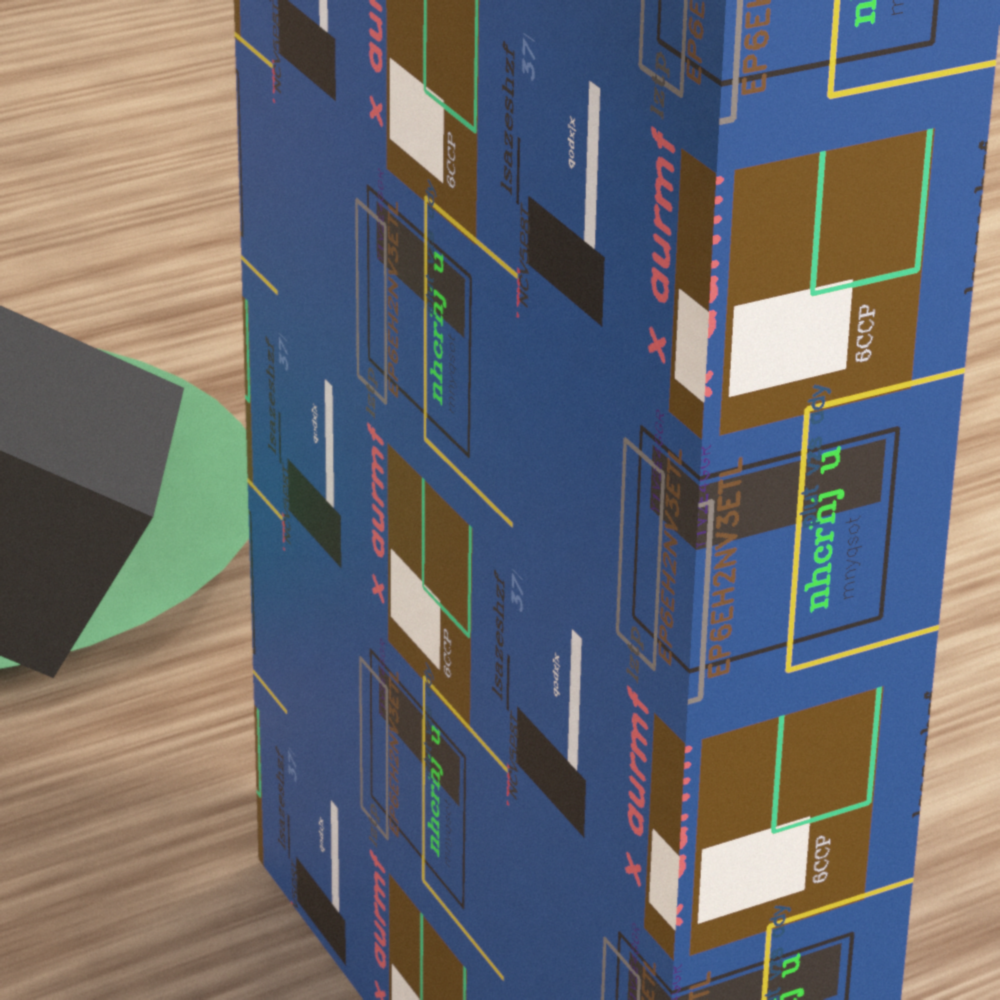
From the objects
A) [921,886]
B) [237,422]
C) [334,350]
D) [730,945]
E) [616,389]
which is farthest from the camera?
[237,422]

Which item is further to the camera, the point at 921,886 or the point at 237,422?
the point at 237,422

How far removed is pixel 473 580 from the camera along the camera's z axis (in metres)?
0.619

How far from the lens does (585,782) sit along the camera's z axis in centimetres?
59.2

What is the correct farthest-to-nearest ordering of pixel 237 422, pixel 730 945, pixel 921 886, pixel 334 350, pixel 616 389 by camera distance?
pixel 237 422 → pixel 921 886 → pixel 334 350 → pixel 730 945 → pixel 616 389

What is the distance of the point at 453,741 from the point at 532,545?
71 mm

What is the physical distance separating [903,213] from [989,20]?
34 millimetres

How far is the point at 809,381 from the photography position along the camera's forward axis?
1.725 ft

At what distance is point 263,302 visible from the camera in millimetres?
688

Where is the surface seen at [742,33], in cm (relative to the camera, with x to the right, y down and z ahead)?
(3.7, -7.2, 48.6)

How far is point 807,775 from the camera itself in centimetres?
56.9

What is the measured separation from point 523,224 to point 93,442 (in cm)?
19.6

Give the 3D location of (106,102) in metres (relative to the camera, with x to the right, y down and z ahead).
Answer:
(-0.147, -0.148, 1.181)

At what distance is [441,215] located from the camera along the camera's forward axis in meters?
0.594

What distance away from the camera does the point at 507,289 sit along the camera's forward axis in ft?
1.886

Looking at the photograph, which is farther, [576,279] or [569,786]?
[569,786]

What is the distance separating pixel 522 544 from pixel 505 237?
0.060 m

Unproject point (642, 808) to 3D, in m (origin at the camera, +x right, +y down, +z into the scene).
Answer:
(0.026, 0.056, 0.573)

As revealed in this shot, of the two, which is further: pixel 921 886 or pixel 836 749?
pixel 921 886

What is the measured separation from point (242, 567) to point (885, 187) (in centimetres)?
41.1

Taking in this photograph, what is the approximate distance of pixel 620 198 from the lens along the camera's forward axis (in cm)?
52.7

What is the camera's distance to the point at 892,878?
59.3cm
